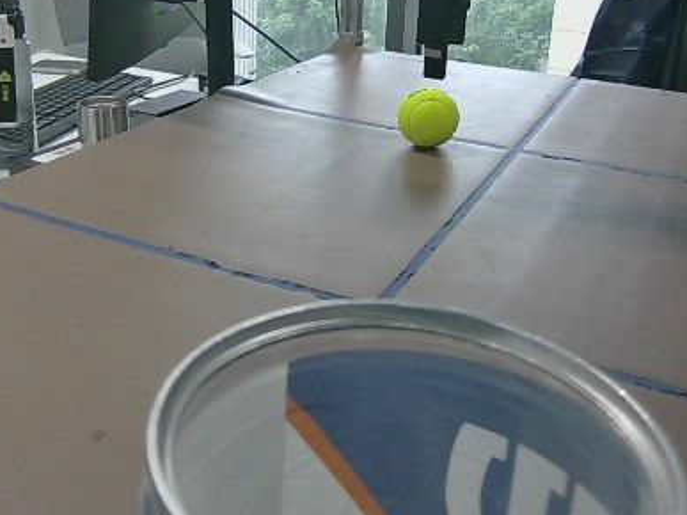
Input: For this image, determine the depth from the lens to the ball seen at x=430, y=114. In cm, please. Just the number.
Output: 88.8
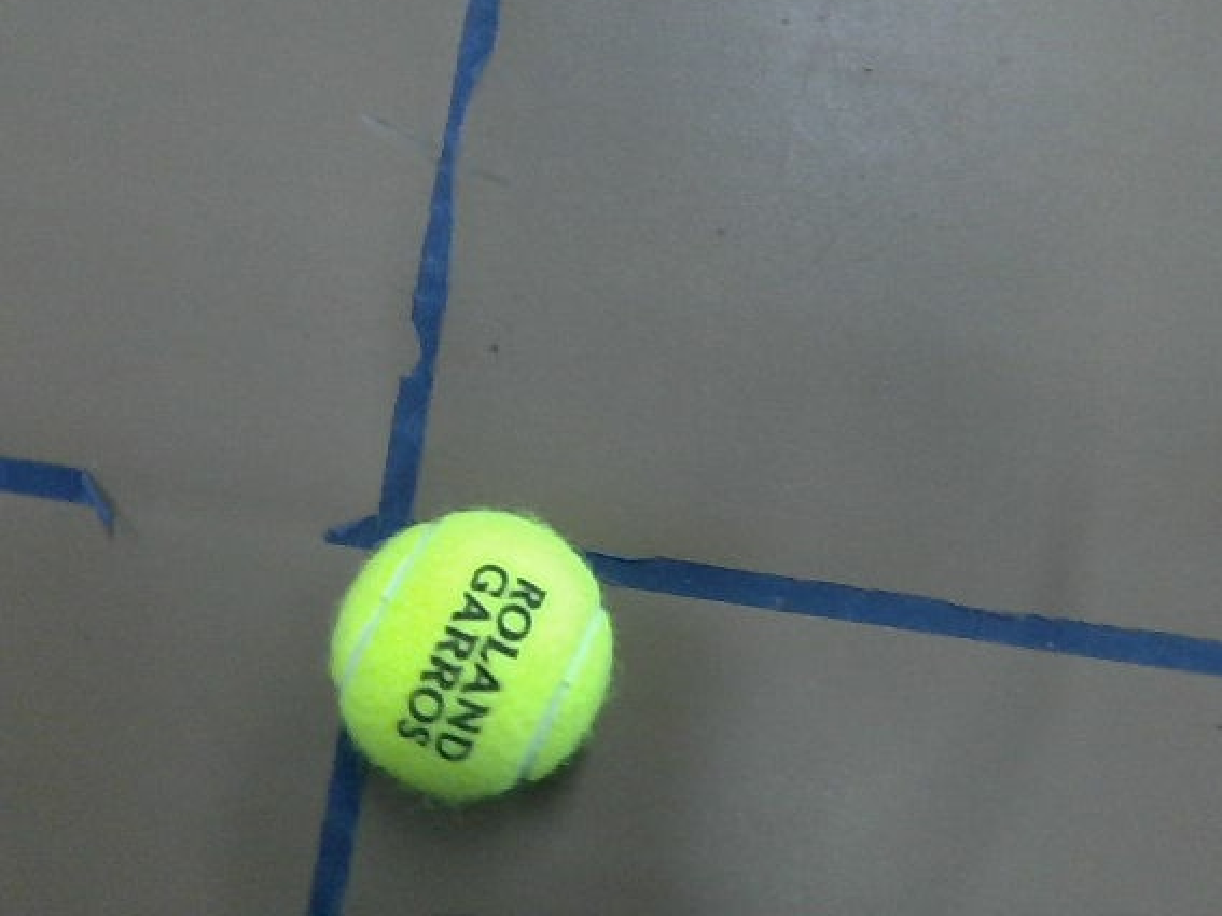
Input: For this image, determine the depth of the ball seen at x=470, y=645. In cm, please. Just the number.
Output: 22.4
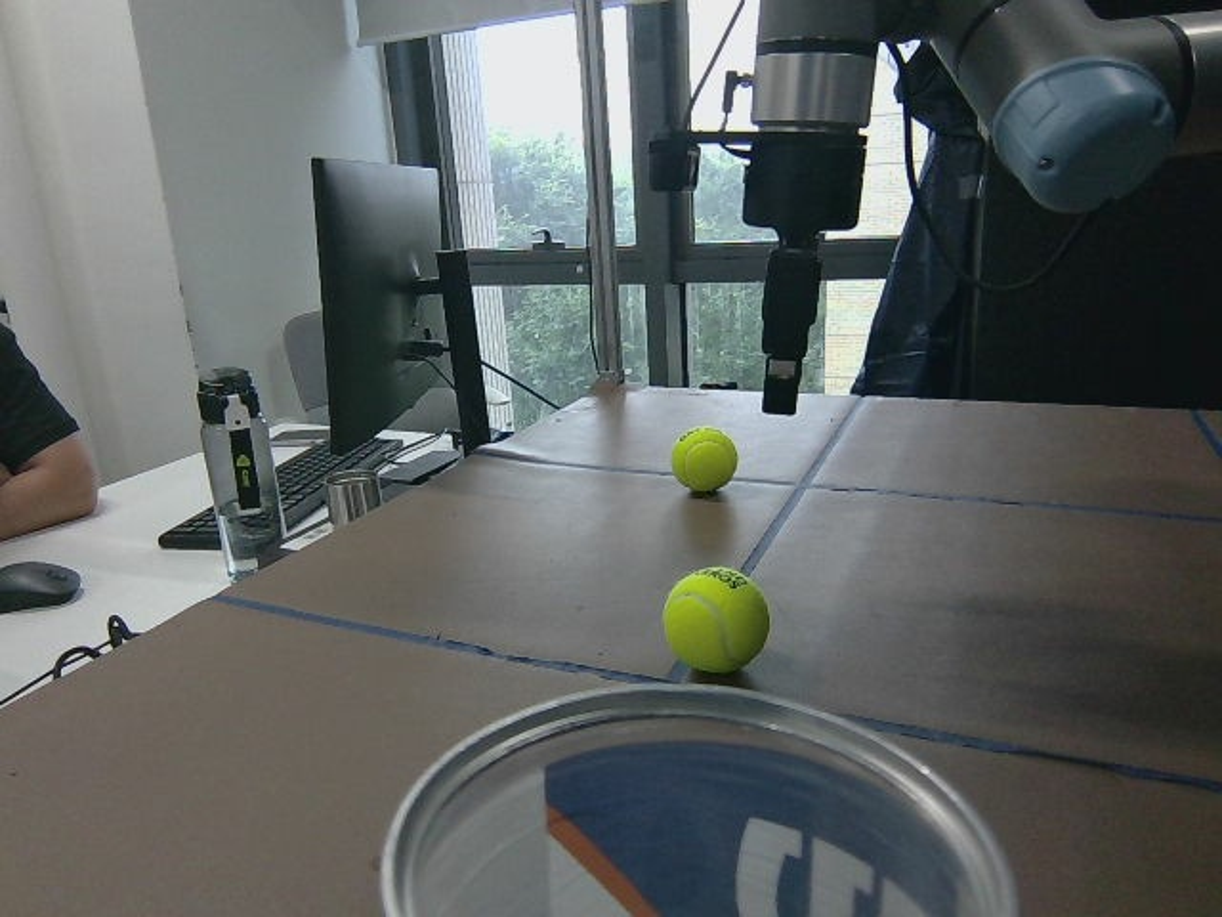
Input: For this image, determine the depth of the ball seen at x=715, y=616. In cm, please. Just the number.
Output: 54.4
